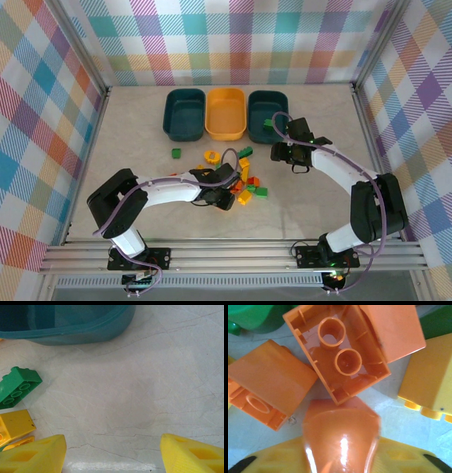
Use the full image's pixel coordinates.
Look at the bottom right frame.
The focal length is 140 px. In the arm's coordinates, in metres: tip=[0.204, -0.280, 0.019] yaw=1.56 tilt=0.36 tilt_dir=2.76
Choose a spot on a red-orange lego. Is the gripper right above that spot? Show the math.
Red-orange lego: pixel (341, 438)
Spot straight below the gripper: (339, 441)
Gap right in the image ≈ -0.003 m
Gap up in the image ≈ 0.018 m
Image right, in the arm's axes = (cos(yaw), sin(yaw)) = (cos(1.56), sin(1.56)) = (0.011, 1.000)
Image up, in the arm's axes = (-sin(yaw), cos(yaw)) = (-1.000, 0.011)
Move = gap right * image right + gap up * image up = -0.003 * (0.011, 1.000) + 0.018 * (-1.000, 0.011) = (-0.018, -0.003) m
New position = tip + move = (0.204, -0.280) + (-0.018, -0.003) = (0.186, -0.283) m
Length of the move = sqrt((-0.018)^2 + (-0.003)^2) = 0.018 m
Lined up (within 0.02 m)? 0.018 < 0.02, so yes
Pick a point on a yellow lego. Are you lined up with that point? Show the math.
Yellow lego: pixel (431, 385)
Spot straight below the gripper: (339, 441)
Gap right in the image ≈ 0.045 m
Gap up in the image ≈ 0.038 m
Image right, in the arm's axes = (cos(yaw), sin(yaw)) = (cos(1.56), sin(1.56)) = (0.011, 1.000)
Image up, in the arm's axes = (-sin(yaw), cos(yaw)) = (-1.000, 0.011)
Move = gap right * image right + gap up * image up = 0.045 * (0.011, 1.000) + 0.038 * (-1.000, 0.011) = (-0.038, 0.045) m
New position = tip + move = (0.204, -0.280) + (-0.038, 0.045) = (0.166, -0.235) m
Length of the move = sqrt((-0.038)^2 + 0.045^2) = 0.059 m
Lined up (within 0.02 m)? 0.059 >= 0.02, so no
